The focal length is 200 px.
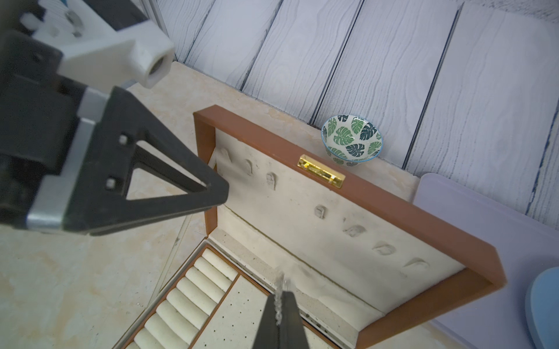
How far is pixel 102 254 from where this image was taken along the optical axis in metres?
0.31

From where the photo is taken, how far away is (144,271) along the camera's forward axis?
0.974 ft

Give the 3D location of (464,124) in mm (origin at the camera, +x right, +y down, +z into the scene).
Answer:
(322, -98, 333)

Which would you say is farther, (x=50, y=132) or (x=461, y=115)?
(x=461, y=115)

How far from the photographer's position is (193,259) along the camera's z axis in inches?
9.77

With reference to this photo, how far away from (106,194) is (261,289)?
202 mm

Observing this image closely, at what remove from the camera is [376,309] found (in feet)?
0.62

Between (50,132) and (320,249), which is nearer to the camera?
(50,132)

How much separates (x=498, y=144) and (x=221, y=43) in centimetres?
61.2

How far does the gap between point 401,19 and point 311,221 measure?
1.178ft

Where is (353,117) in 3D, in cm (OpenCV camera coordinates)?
(16.8, -13.8, 42.1)

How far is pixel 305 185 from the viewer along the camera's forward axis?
0.15 meters

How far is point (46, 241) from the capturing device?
31.3 cm

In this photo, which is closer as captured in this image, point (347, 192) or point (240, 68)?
point (347, 192)

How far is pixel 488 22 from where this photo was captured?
0.27 m

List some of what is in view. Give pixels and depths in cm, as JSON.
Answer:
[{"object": "lid", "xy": [272, 142], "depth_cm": 14.8}]

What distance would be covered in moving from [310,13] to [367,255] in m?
0.43

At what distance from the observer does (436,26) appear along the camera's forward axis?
11.70 inches
